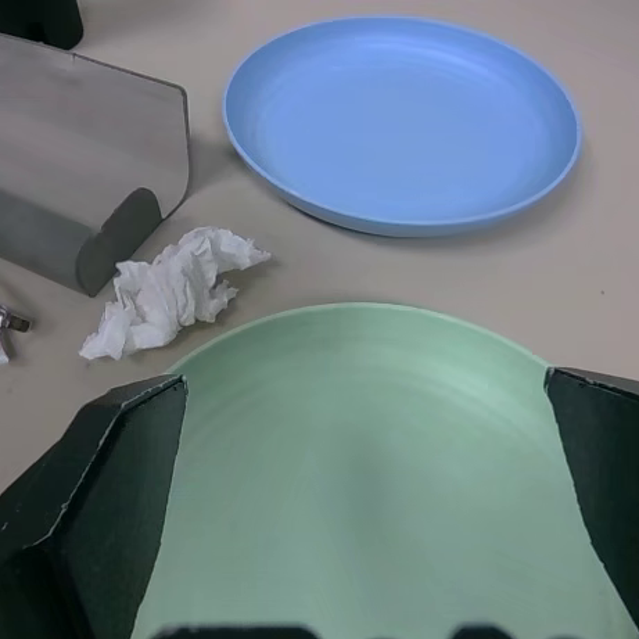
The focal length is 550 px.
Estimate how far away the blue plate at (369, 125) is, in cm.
28.5
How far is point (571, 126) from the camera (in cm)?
28.6
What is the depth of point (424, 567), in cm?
17.9
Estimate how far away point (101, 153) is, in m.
0.294
